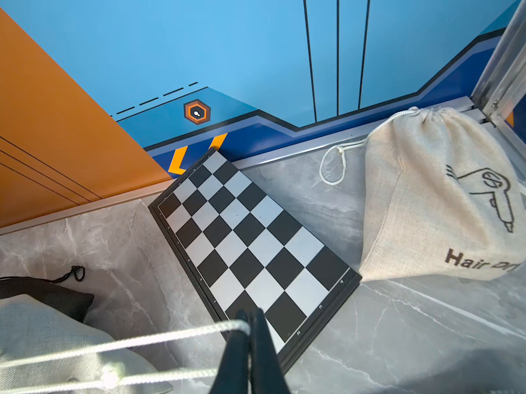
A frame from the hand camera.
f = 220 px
**Can you estimate how wide the chessboard @ (254, 260) actually is, in mm? Answer in JSON.**
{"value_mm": 157}

**Camera-to-cream drawstring bag @ (448, 221) range, in mm? Answer in JSON.**
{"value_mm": 217}

**Before I go further, how long is the chessboard @ (254, 260), in mm? Answer in JSON.**
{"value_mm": 318}

**Say the depth of the chessboard @ (254, 260). Give it in mm. Answer in JSON.**
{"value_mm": 296}

